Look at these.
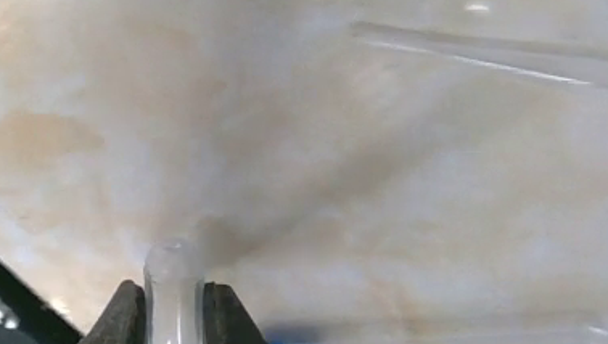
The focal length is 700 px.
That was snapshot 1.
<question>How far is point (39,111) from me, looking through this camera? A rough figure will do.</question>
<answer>about 14 centimetres</answer>
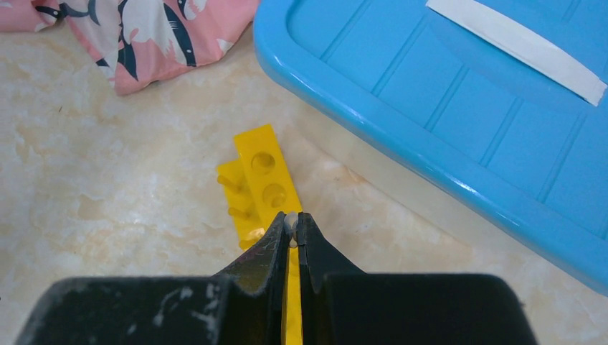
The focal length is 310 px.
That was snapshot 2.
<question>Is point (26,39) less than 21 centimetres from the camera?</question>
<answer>nope</answer>
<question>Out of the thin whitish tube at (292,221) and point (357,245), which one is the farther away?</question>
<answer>point (357,245)</answer>
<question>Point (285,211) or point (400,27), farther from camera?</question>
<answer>point (285,211)</answer>
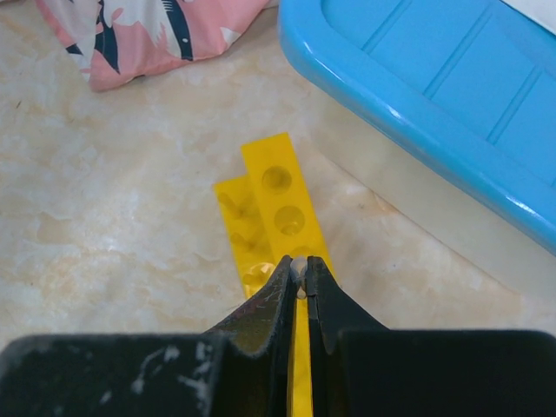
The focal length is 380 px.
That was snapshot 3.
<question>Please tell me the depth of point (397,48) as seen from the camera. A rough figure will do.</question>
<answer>about 20 centimetres</answer>
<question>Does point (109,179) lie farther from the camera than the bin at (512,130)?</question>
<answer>yep</answer>
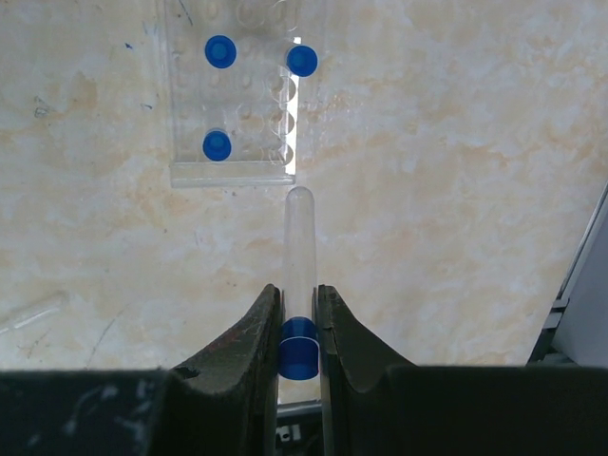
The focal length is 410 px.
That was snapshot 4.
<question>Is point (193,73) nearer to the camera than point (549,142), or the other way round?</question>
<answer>point (193,73)</answer>
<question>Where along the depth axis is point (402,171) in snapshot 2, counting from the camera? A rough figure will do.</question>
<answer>about 26 centimetres</answer>
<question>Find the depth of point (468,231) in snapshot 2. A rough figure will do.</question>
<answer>about 34 centimetres</answer>
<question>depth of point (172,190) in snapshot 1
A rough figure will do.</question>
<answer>about 15 centimetres</answer>
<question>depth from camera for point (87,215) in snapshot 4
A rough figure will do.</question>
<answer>about 27 centimetres</answer>
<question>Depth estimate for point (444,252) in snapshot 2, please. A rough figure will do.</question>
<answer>about 37 centimetres</answer>
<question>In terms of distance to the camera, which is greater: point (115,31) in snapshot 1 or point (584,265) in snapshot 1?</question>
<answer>point (584,265) in snapshot 1</answer>
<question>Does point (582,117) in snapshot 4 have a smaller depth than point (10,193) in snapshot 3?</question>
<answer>yep</answer>
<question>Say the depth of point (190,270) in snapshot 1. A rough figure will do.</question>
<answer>about 16 centimetres</answer>
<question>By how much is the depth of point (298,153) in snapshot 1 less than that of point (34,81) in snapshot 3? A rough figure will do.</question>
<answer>26 centimetres</answer>
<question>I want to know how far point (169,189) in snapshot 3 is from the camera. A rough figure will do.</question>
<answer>about 38 centimetres</answer>
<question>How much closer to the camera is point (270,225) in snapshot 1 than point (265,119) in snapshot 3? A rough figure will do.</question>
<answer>24 centimetres</answer>
